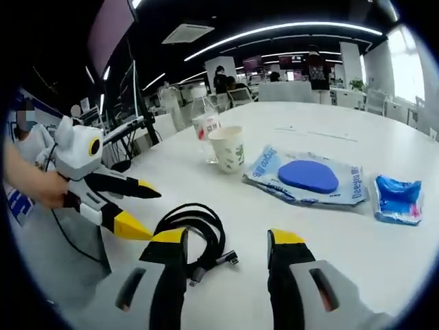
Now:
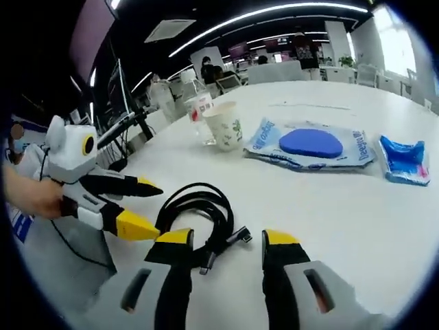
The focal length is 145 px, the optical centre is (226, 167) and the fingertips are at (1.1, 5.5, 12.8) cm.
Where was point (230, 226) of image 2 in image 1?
[221, 247]
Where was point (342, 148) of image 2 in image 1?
[337, 185]
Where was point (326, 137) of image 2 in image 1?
[324, 171]
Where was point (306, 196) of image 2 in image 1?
[294, 229]
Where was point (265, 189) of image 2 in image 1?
[257, 217]
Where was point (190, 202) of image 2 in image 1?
[186, 219]
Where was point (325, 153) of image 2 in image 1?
[319, 188]
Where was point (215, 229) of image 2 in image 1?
[207, 248]
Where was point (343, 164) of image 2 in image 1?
[335, 202]
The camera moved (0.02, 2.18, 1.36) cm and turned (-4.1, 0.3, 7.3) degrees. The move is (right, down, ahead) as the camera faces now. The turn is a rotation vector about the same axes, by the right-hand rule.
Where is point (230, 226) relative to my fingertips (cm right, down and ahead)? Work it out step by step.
In image 1: (221, 247)
Lens distortion: too large to triangulate
Depth by eye ≈ 14.1 cm
Right of the camera ≈ 0.4 cm
Down from the camera ≈ 6.1 cm
Offset = (right, down, depth) - fingertips = (0.4, 6.1, 14.1) - (1.1, 5.5, 12.8) = (-0.7, 0.6, 1.3) cm
If I closed now, would that point be between the fingertips? maybe
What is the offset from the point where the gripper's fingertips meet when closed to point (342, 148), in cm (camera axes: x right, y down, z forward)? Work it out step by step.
In image 1: (337, 185)
Lens distortion: too large to triangulate
Depth by eye ≈ 16.9 cm
Right of the camera ≈ 17.9 cm
Down from the camera ≈ -2.8 cm
Offset = (right, down, depth) - fingertips = (17.9, -2.8, 16.9) - (1.1, 5.5, 12.8) = (16.8, -8.3, 4.1) cm
If I closed now, would that point be between the fingertips? no
